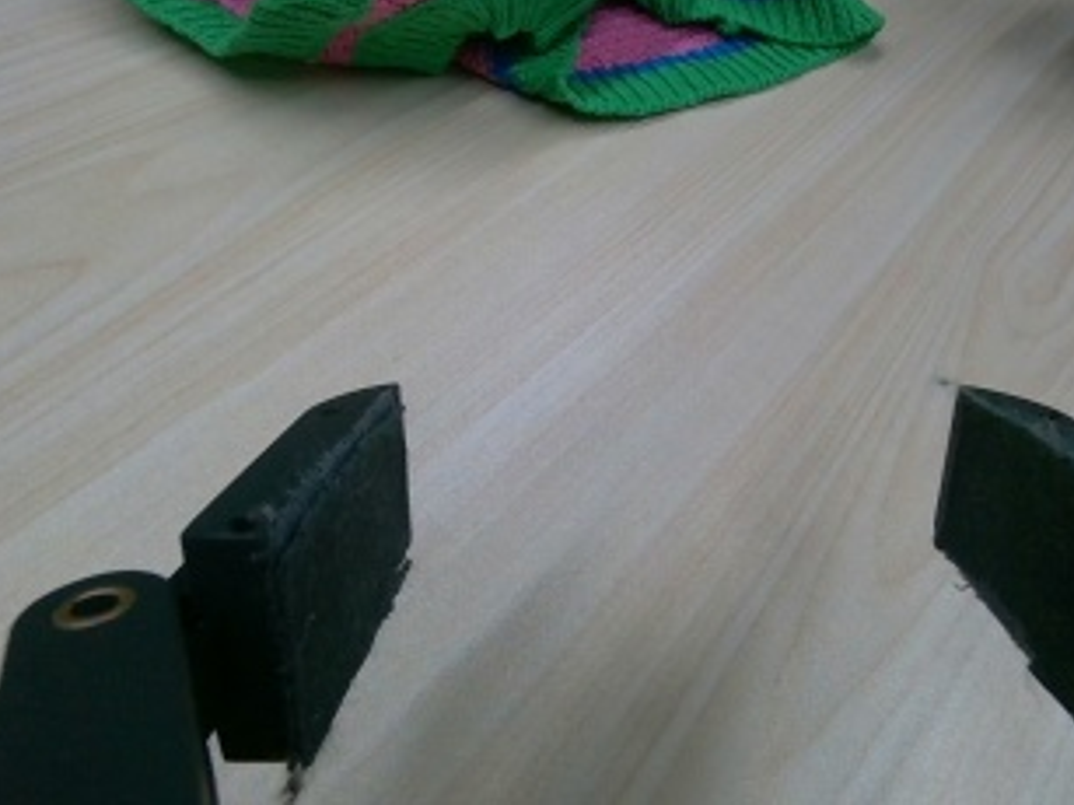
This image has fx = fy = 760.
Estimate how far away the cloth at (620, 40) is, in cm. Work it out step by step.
Actual size ≈ 20.5 cm
Edges: (194, 40), (869, 40)
Size in pixels = 869 - 194 = 675 px
Depth = focal length · actual size / size in pixels = 760 · 20.5 / 675 = 23.1 cm
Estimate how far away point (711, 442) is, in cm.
15.7
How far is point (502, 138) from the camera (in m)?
0.205
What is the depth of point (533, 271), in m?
0.178
